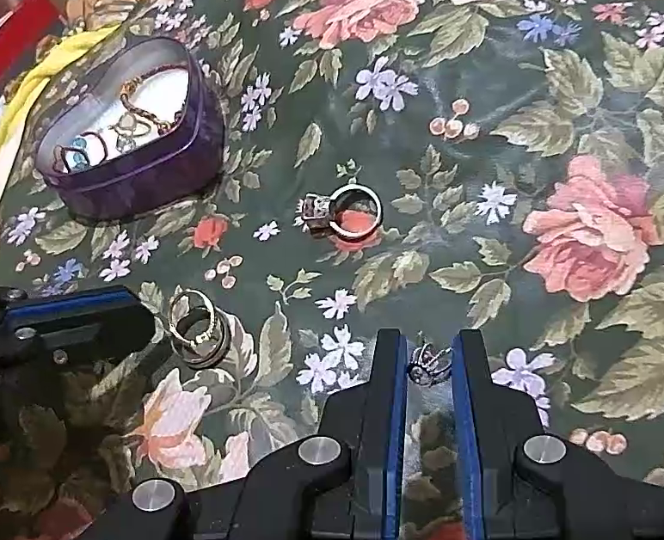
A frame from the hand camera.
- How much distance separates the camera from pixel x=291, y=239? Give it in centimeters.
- About 21.2 cm.
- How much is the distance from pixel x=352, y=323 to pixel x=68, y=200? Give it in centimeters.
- About 16.8 cm.
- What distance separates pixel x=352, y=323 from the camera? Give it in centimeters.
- About 18.0 cm.
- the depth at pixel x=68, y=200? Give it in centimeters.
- About 24.9 cm.
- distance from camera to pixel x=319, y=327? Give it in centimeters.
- About 18.2 cm.
